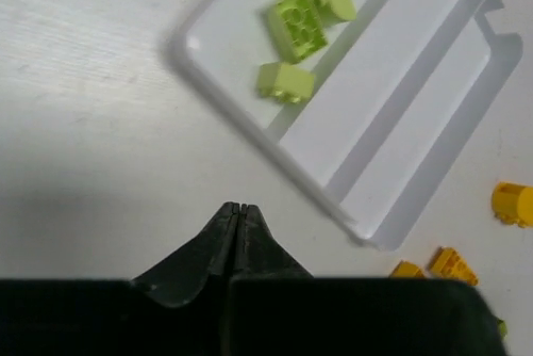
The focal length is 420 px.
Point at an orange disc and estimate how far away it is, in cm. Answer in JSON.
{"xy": [517, 204], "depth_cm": 46.1}
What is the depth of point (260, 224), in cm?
12.0
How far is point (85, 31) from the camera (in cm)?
26.7
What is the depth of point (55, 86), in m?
0.263
